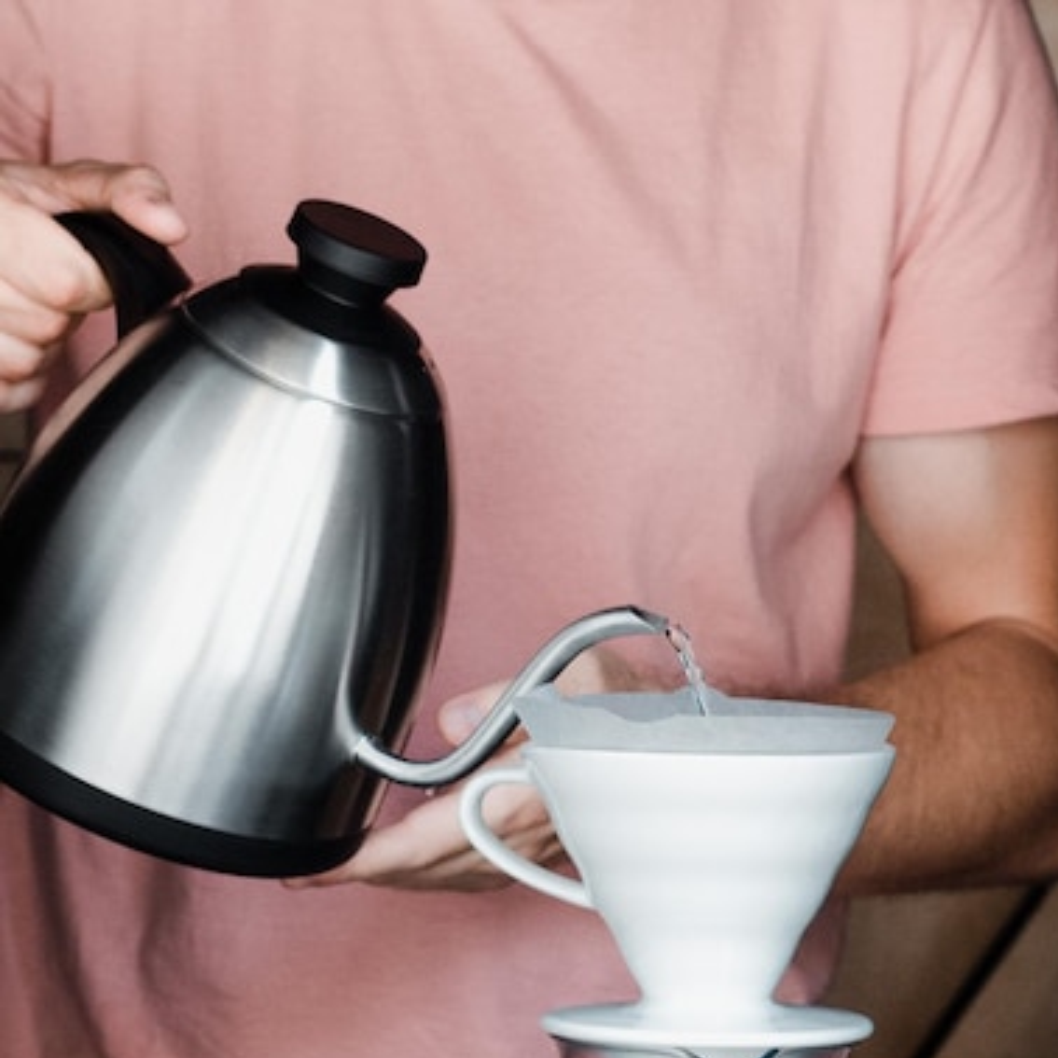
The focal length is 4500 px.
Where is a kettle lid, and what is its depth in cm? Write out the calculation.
Pixel: (354, 253)
Edge pixels: (289, 228), (418, 278)
Span in the image = √((418 − 289)² + (278 − 228)²) = 138 px
Physical span ≈ 4.3 cm
Distance from the camera = focal length × physical span ÷ span in the image = 4500 × 4.3 ÷ 138 = 140.2 cm
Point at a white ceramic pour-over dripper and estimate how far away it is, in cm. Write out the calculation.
Pixel: (698, 849)
Edge pixels: (619, 698), (804, 1039)
Span in the image = √((804 − 619)² + (1039 − 698)²) = 388 px
Physical span ≈ 11.8 cm
Distance from the camera = focal length × physical span ÷ span in the image = 4500 × 11.8 ÷ 388 = 136.9 cm
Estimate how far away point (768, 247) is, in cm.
188.3
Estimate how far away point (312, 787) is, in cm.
148.1
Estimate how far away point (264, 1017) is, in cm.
186.9
